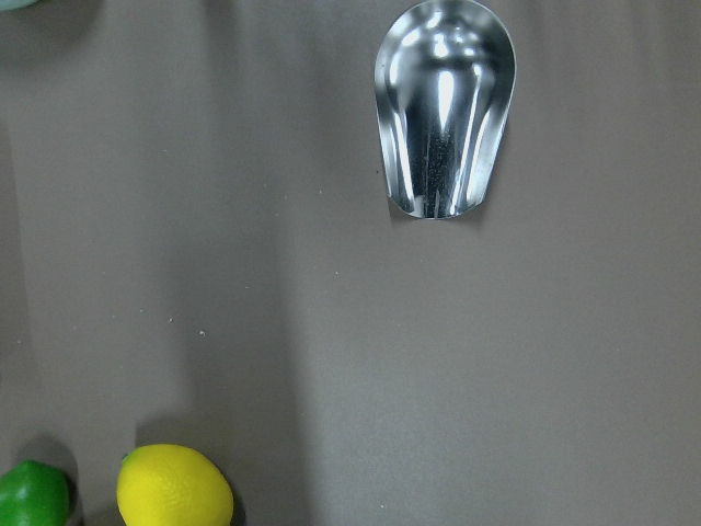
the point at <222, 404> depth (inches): 15.5
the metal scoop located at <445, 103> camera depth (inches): 14.2
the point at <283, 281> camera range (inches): 15.4
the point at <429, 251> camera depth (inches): 15.1
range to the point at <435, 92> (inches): 14.2
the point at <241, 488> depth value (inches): 15.5
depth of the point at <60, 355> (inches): 15.8
